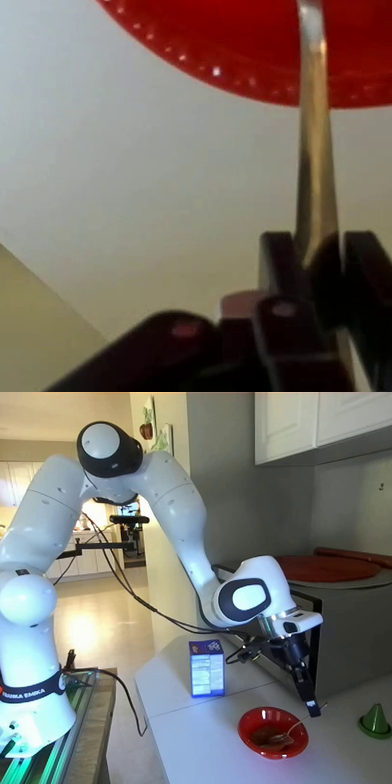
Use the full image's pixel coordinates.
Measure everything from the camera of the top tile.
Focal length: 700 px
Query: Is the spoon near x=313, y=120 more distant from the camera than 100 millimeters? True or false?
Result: True
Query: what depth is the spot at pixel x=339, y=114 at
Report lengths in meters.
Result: 0.248 meters
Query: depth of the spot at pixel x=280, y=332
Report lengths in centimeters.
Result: 12.0 centimeters
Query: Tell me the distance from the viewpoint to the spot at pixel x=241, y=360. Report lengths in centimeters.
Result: 12.1 centimeters
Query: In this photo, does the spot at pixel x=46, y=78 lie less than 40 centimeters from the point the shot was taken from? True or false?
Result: True
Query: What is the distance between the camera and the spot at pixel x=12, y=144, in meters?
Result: 0.304 meters
